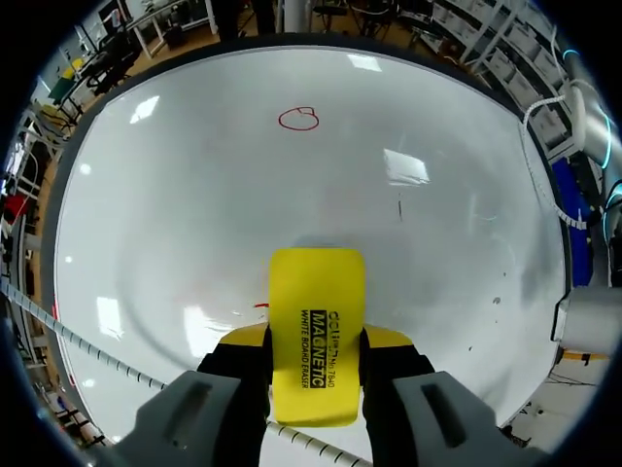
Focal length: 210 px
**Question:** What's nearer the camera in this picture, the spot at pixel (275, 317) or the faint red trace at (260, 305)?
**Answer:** spot at pixel (275, 317)

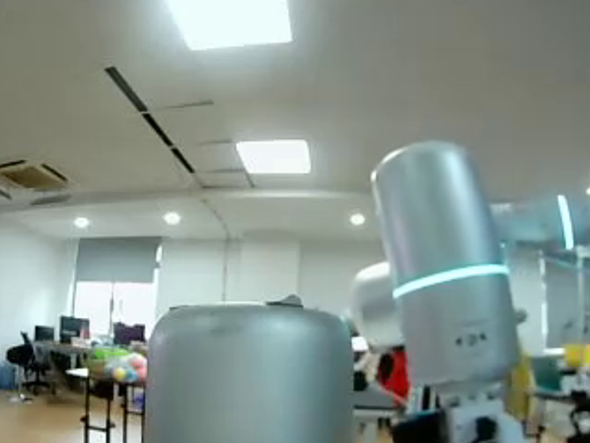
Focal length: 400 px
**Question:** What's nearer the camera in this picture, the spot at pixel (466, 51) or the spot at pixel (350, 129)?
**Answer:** spot at pixel (466, 51)

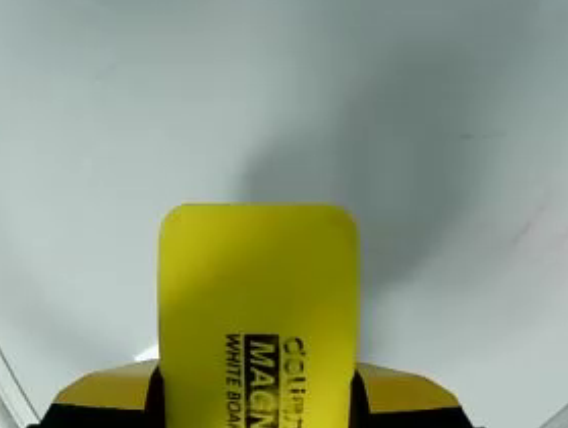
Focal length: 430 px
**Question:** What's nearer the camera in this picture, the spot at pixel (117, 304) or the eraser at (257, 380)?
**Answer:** eraser at (257, 380)

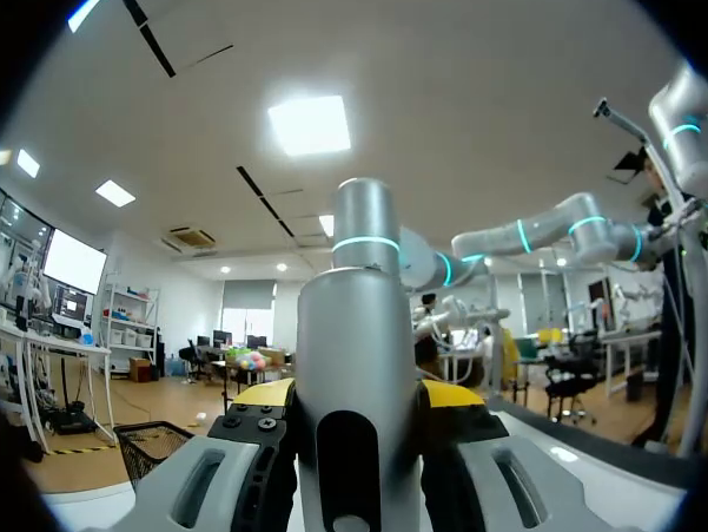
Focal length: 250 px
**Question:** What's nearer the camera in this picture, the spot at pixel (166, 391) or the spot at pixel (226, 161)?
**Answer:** spot at pixel (226, 161)

